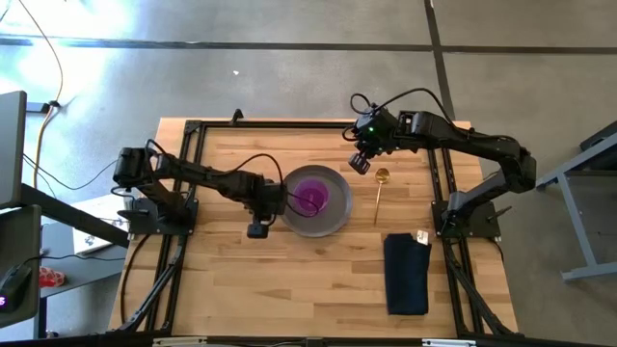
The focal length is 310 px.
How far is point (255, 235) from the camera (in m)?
0.897
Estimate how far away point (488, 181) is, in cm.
78.7
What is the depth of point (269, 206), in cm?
89.9
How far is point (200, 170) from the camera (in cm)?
72.3
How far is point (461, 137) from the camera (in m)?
0.647
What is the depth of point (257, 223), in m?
0.918
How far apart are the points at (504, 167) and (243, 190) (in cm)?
59.7
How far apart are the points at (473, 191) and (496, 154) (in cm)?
23.1
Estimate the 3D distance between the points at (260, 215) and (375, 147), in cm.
39.5
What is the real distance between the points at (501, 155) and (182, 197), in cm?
85.1
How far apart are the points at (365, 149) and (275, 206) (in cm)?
30.9
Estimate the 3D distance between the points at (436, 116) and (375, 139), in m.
0.152
